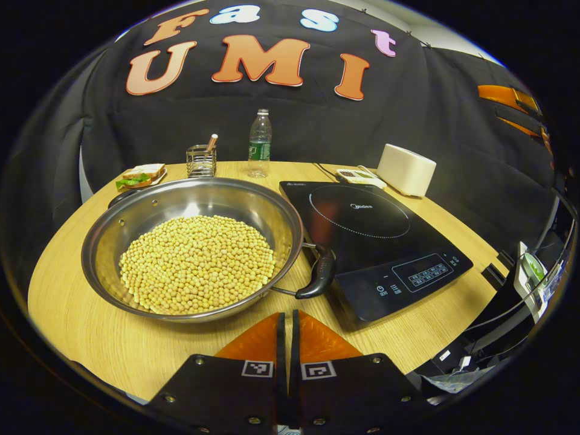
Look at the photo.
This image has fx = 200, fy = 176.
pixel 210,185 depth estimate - 314 millimetres
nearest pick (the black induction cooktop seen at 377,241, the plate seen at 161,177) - The black induction cooktop
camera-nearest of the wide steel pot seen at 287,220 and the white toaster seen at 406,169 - The wide steel pot
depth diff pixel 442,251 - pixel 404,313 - 59 millimetres
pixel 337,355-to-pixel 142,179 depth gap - 332 millimetres
